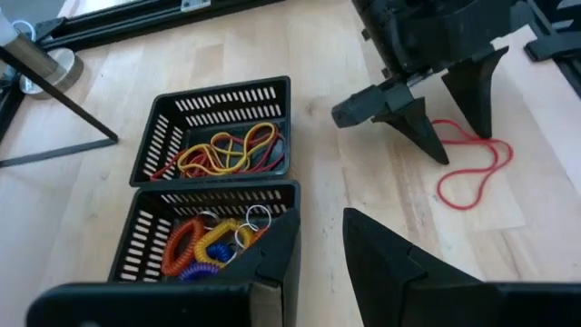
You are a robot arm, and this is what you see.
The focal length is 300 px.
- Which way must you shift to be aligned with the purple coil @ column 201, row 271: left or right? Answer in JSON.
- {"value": "left"}
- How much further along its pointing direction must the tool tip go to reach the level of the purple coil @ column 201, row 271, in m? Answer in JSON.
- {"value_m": 0.105}
